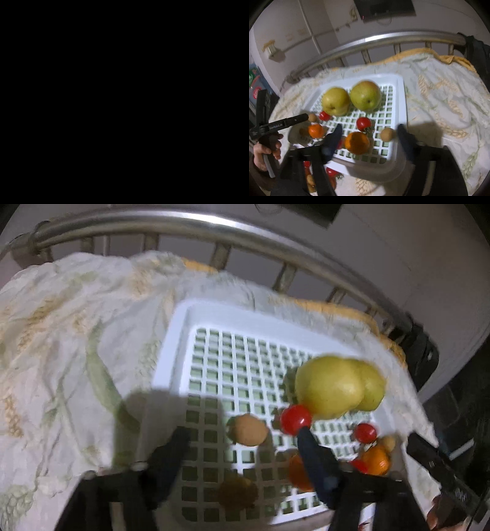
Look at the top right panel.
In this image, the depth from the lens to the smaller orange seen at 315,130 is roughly 6.8 inches.
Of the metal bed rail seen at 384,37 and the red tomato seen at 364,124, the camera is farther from the metal bed rail.
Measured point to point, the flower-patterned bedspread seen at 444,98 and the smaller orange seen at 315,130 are 12.2 inches apart.
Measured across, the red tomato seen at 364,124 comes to 1.1 inches.
